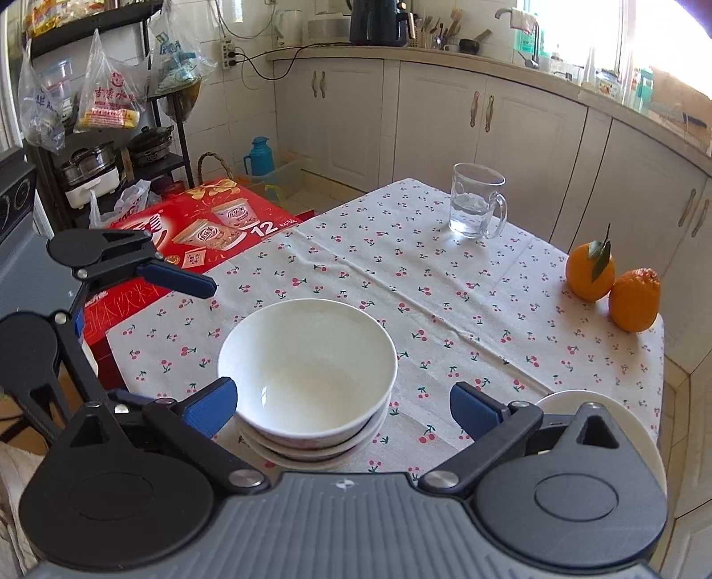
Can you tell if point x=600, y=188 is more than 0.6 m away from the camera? Yep.
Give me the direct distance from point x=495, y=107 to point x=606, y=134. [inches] Roughly 16.0 in.
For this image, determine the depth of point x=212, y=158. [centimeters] Roughly 152.0 cm.
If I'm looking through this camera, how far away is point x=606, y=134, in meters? Roughly 0.685 m.
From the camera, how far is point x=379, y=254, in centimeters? Roughly 43.6 cm.
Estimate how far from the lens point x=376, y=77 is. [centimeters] Roughly 116.0 cm.
